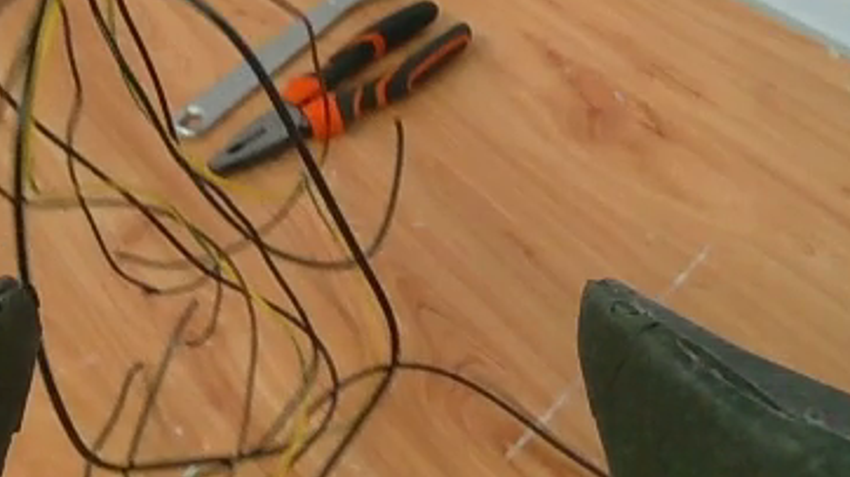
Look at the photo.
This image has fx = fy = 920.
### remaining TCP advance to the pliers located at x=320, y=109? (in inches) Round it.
13

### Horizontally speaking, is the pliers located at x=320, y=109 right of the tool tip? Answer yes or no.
Yes.

